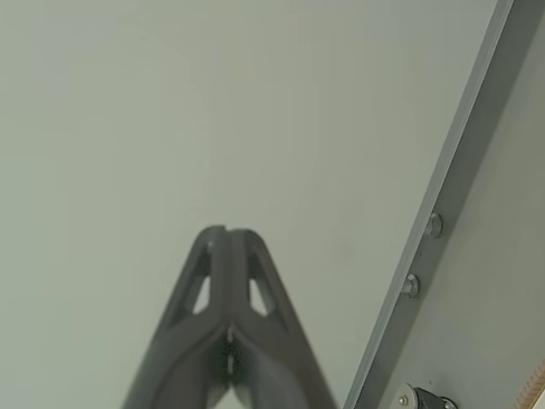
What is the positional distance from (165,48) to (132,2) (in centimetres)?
5.9

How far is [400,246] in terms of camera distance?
30.99 inches

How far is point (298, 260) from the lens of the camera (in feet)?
2.51

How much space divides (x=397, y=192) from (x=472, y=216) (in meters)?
0.12

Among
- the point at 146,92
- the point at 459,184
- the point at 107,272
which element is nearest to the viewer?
the point at 146,92

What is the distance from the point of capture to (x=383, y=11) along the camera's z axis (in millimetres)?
617

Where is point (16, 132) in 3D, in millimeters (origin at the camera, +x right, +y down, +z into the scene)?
(-289, -81, 590)

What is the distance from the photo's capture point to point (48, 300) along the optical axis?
2.322 ft

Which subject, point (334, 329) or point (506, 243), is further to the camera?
point (334, 329)

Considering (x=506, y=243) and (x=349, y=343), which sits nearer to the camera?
(x=506, y=243)

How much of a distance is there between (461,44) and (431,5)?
0.06m

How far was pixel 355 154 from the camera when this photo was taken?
0.70m

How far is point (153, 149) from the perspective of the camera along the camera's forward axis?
63.8 cm

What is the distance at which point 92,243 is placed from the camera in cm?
68.2

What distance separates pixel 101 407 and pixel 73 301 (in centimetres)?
21.0

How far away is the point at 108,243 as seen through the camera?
0.69 metres

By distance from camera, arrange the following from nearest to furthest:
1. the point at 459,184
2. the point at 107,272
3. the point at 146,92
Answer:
the point at 146,92 → the point at 107,272 → the point at 459,184

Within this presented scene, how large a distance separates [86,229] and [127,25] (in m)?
0.26

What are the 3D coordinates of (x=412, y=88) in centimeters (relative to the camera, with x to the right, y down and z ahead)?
(16.6, -13.7, 67.0)

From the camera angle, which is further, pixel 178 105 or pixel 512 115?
pixel 512 115

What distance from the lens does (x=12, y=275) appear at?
0.68 m

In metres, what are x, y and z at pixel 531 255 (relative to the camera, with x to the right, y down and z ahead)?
(0.301, 0.060, 0.674)
